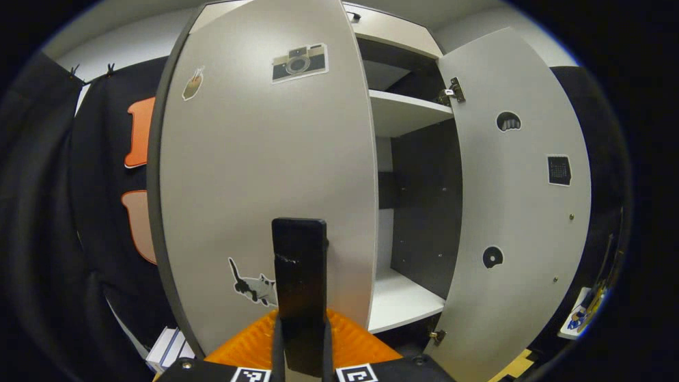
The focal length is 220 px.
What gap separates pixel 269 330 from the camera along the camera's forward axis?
83 millimetres

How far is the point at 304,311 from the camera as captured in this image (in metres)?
0.09

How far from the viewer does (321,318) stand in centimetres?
8.8

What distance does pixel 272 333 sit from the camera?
3.17 inches
